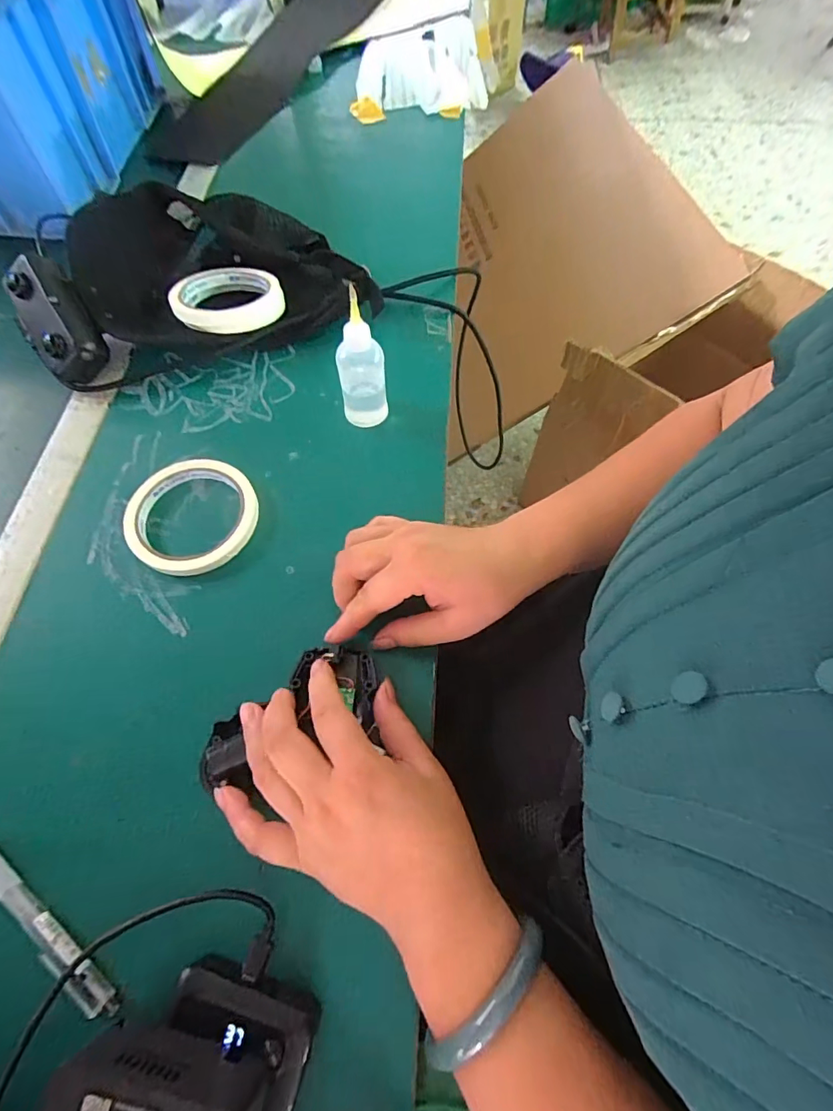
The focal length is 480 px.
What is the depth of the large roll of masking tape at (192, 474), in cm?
36.3
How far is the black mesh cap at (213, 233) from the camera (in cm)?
44.0
